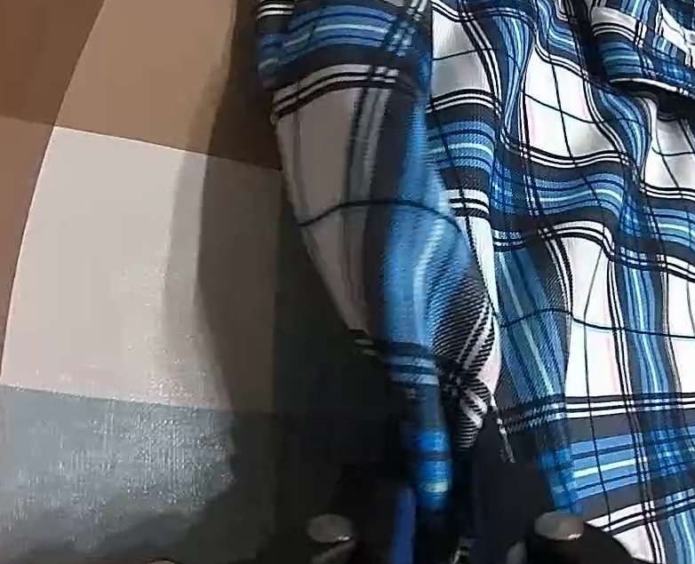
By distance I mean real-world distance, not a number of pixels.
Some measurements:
(1) What distance is there between pixel (377, 266) and pixel (399, 246)?
Solution: 6 millimetres
(2) Estimate depth: pixel (377, 266).
Options: 102 millimetres | 68 millimetres
Solution: 102 millimetres
(3) What is the distance between the camera and pixel (184, 471)?
Options: 46 millimetres | 69 millimetres | 159 millimetres | 105 millimetres
Solution: 105 millimetres
(4) how far between pixel (352, 358) and pixel (251, 34)
Options: 44 millimetres | 92 millimetres
Solution: 92 millimetres
